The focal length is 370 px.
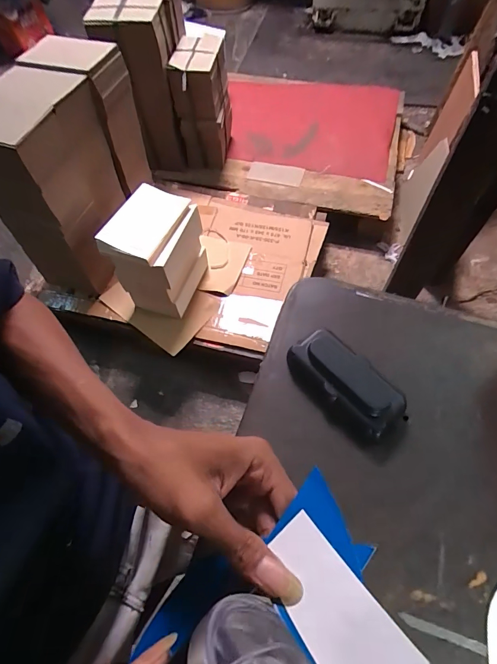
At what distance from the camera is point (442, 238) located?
0.996 metres

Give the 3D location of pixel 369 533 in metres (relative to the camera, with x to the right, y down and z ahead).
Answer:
(0.092, 0.153, 0.283)

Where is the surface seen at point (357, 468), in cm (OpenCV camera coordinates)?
(8.9, 11.1, 30.3)

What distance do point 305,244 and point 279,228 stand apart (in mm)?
114

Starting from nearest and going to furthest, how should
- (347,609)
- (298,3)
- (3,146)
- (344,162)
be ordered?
(347,609), (3,146), (344,162), (298,3)

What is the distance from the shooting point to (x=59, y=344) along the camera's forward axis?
307 millimetres

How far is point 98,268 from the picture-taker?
3.626 feet

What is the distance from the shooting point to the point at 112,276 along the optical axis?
1.138m

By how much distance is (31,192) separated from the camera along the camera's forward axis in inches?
34.76

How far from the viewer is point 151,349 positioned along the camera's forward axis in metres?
1.158

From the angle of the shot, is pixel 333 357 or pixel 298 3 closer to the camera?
pixel 333 357

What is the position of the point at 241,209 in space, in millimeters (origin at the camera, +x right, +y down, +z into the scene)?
(-26, -463, 1407)

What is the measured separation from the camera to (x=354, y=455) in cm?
30.7

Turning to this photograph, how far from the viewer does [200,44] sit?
1209mm

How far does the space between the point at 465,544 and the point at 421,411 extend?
0.101 meters

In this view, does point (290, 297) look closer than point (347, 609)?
No

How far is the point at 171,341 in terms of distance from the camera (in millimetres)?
1136

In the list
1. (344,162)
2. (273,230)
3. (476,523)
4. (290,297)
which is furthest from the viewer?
(344,162)

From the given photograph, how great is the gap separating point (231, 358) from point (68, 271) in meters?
0.567

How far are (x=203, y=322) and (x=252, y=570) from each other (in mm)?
965

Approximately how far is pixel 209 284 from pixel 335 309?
87.2 centimetres

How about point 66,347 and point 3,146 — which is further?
point 3,146

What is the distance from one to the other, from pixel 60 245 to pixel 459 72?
1.654 meters
